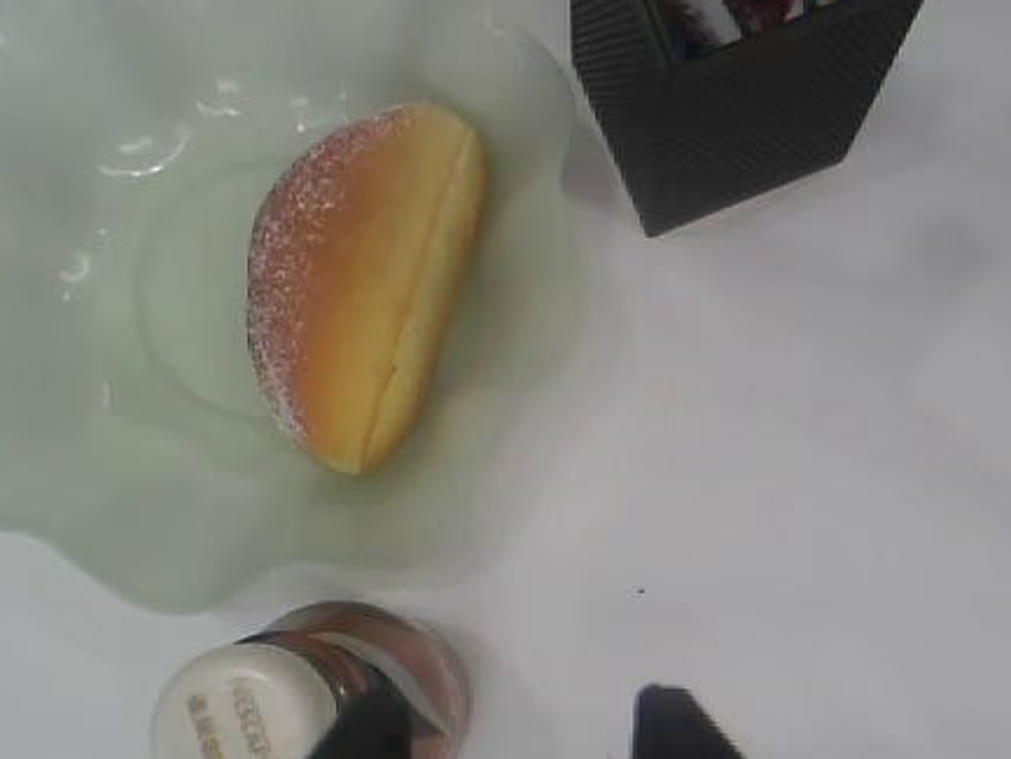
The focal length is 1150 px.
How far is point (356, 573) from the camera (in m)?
0.373
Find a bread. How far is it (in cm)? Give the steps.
Location: (363, 239)
Endpoints: (299, 443), (403, 109)
Apparent size = √((403 − 299)² + (443 − 109)²) = 350 px
Real size ≈ 10.6 cm
Distance from the camera = focal length × real size ÷ apparent size = 1150 × 10.6 ÷ 350 = 34.8 cm
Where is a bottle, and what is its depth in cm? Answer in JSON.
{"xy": [248, 708], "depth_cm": 20.3}
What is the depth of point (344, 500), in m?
0.356
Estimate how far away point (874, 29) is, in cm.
29.5
